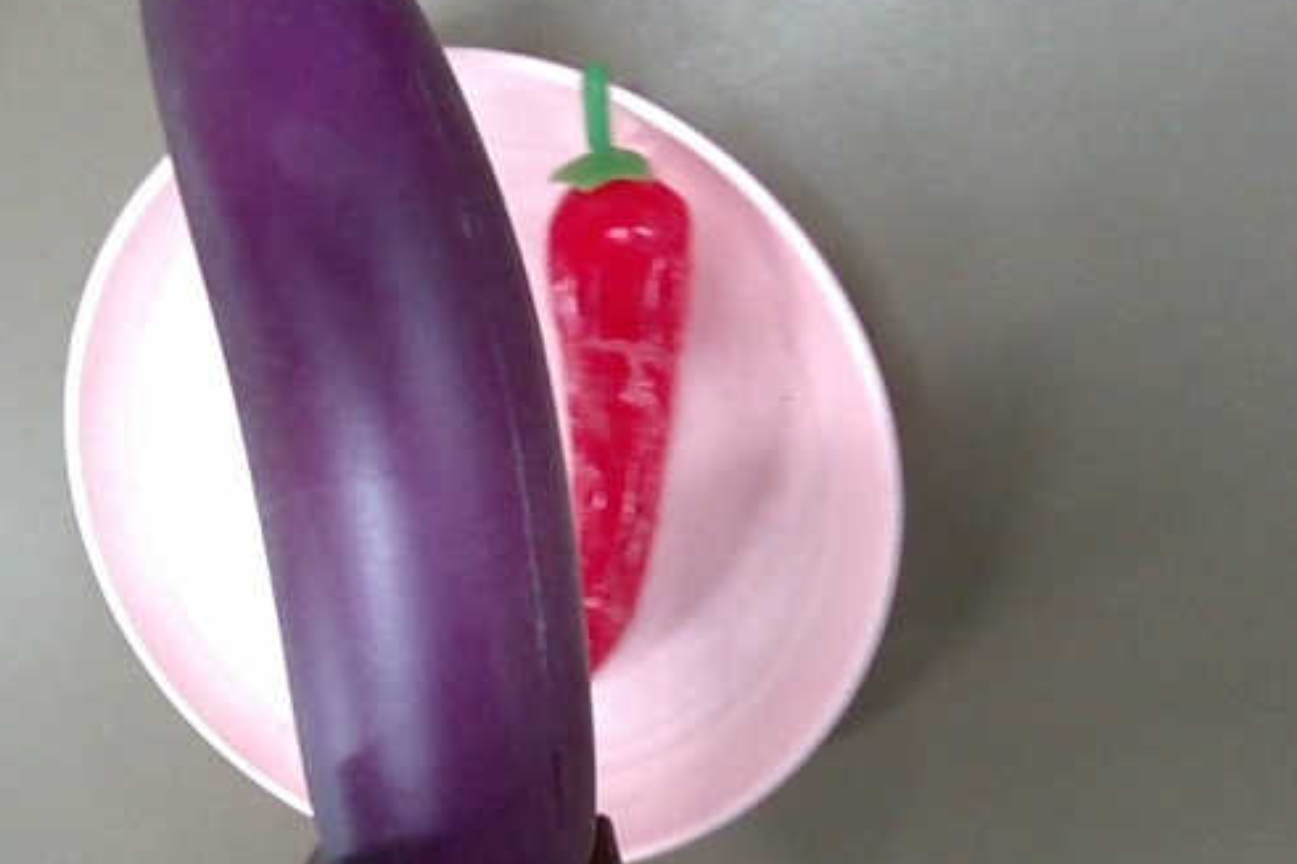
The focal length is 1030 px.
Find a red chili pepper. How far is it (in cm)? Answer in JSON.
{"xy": [622, 225], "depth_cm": 20.4}
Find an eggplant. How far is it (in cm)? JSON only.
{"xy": [357, 257], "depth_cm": 9.9}
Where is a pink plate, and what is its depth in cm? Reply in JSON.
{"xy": [740, 661], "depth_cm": 24.9}
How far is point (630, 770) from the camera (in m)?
0.268
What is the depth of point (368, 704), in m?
0.107
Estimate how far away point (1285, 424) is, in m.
0.208
